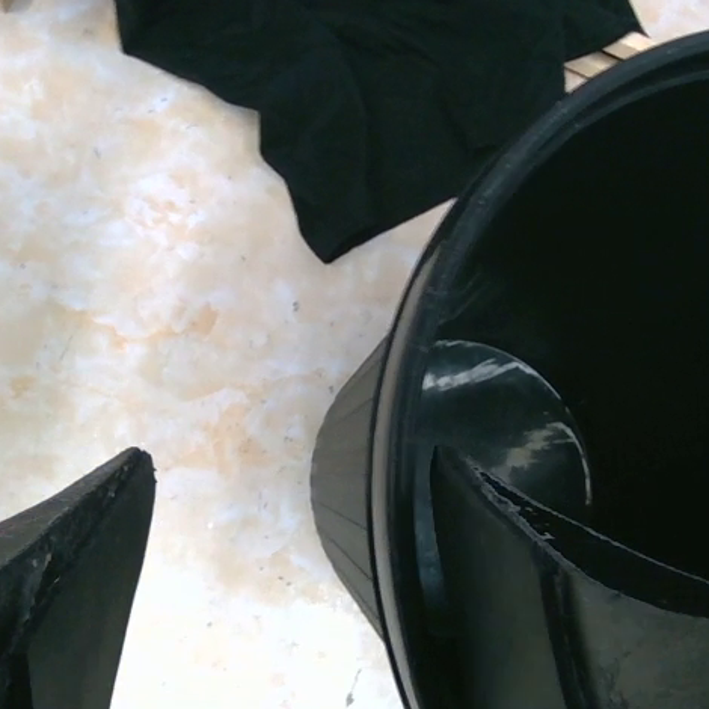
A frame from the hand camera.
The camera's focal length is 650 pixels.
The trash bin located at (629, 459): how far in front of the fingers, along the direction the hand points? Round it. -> 9cm
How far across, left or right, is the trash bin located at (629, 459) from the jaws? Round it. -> Right: 16cm
